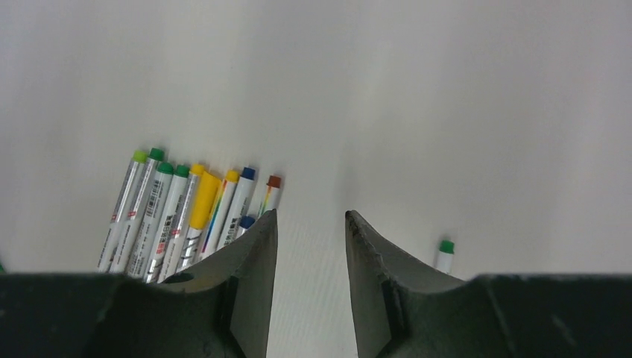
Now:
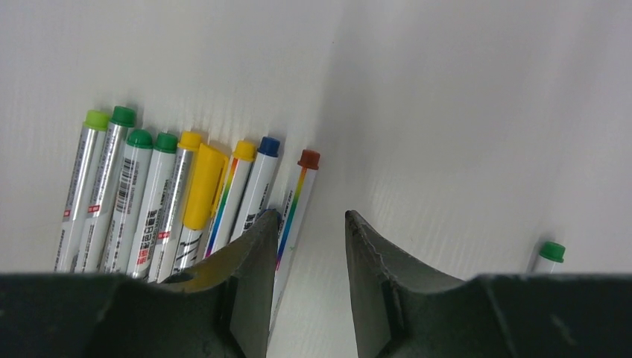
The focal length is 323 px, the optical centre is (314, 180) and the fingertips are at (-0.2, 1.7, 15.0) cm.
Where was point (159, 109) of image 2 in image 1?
[179, 150]
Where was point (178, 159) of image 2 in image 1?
[189, 181]
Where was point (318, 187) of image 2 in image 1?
[281, 200]
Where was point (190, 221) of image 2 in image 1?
[194, 223]
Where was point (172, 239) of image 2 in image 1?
[181, 235]
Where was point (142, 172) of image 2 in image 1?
[165, 189]
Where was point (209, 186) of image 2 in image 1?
[208, 199]
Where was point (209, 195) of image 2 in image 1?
[207, 205]
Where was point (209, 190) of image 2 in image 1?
[208, 202]
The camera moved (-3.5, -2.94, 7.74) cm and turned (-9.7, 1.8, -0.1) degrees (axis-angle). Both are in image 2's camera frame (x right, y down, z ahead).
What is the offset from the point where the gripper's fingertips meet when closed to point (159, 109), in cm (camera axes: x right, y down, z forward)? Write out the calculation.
In image 1: (179, 150)
Lens distortion: small
With the camera's turn undone = (179, 150) rotated by (9.7, -1.8, 0.1) degrees = (163, 92)
Shift in y = 92 - 109 = -17 px
Pixels from centre = 92 - 180 = -88 px
Depth = (focal length · move down - pixels from centre · move ahead) / shift = (323 · (-2.94) - (-88) · 7.74) / (-17) = (-949.62 - (-681.12)) / (-17) = -268.5 / (-17) = 15.8 cm
Right of the camera = (x - centre x) · depth / focal length = (159 - 314) · 15.8 / 323 = -7.6 cm
Down from the camera = (y - centre y) · depth / focal length = (109 - 180) · 15.8 / 323 = -3.5 cm
From the fingertips = (right, down, depth) - fingertips = (-7.6, -3.5, 15.8) - (-0.2, 1.7, 15.0) = (-7.4, -5.2, 0.8) cm
If I closed now, would that point be between the fingertips? no
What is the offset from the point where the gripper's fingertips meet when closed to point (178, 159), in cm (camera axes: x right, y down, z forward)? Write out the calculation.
In image 1: (189, 181)
Lens distortion: small
With the camera's turn undone = (189, 181) rotated by (9.7, -1.8, 0.1) degrees = (175, 125)
Shift in y = 125 - 159 = -34 px
Pixels from centre = 125 - 180 = -55 px
Depth = (focal length · move down - pixels from centre · move ahead) / shift = (323 · (-2.94) - (-55) · 7.74) / (-34) = (-949.62 - (-425.7)) / (-34) = -523.92 / (-34) = 15.4 cm
Right of the camera = (x - centre x) · depth / focal length = (178 - 314) · 15.4 / 323 = -6.5 cm
Down from the camera = (y - centre y) · depth / focal length = (159 - 180) · 15.4 / 323 = -1.0 cm
From the fingertips = (right, down, depth) - fingertips = (-6.5, -1.0, 15.4) - (-0.2, 1.7, 15.0) = (-6.3, -2.7, 0.4) cm
If I closed now, would that point be between the fingertips? no
